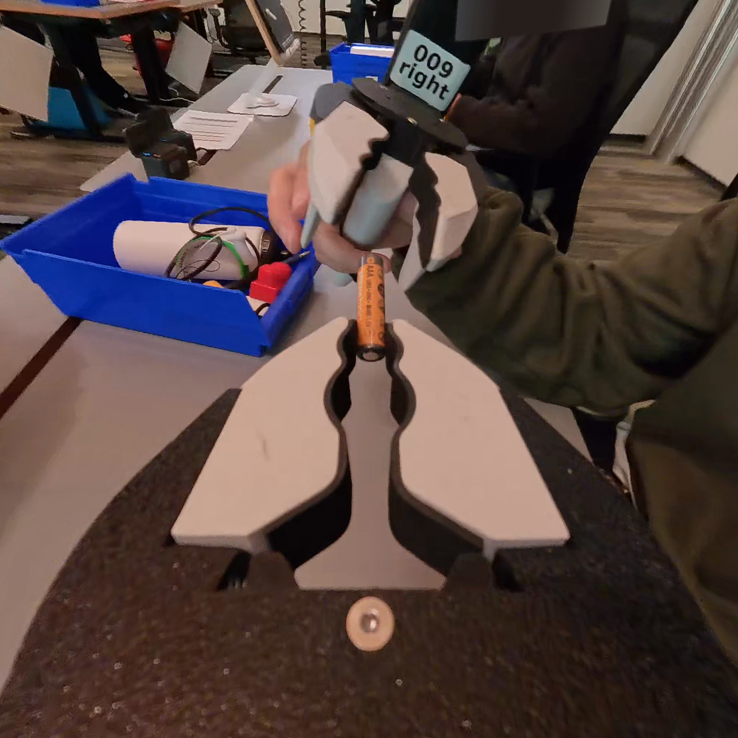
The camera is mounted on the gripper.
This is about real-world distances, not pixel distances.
Find the distance between the spot at pixel (173, 486) and the spot at pixel (70, 76).
362.6cm
Nearer to camera: the spot at pixel (70, 76), or the spot at pixel (462, 400)?
the spot at pixel (462, 400)
Which has the larger distance to the camera, the spot at pixel (232, 315) or the spot at pixel (173, 486)?
the spot at pixel (232, 315)
Distance of the spot at pixel (226, 3) from the lens?
338.4cm
Depth difference? the spot at pixel (649, 115) vs. the spot at pixel (465, 122).
236.8cm
Distance of the spot at pixel (462, 400) relative to the spot at pixel (226, 3)?
482.4cm
